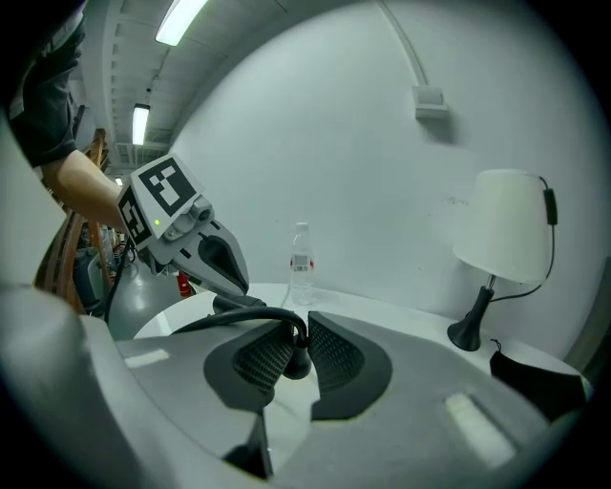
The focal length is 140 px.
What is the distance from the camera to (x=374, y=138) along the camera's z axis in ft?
1.071

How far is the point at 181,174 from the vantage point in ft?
0.408

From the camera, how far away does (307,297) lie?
38.8 cm

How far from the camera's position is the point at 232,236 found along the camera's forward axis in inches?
8.38

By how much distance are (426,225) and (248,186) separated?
2.289 feet

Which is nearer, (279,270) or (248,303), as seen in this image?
(248,303)

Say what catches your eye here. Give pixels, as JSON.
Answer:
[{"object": "hair dryer plug", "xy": [295, 360]}]

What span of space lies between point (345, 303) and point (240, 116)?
1.020m

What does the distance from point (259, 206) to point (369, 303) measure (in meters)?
0.566

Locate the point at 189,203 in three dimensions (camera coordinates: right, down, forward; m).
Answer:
(-0.126, -0.043, 0.132)

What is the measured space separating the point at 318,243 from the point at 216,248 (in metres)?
0.343

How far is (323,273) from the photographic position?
0.491 m

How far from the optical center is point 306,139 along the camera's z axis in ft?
1.430

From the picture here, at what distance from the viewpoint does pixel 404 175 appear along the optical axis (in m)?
0.310

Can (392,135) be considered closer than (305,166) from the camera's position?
Yes

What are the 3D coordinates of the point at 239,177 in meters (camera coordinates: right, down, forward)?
(-0.332, -0.335, 0.665)

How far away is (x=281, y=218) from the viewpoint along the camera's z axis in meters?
0.554
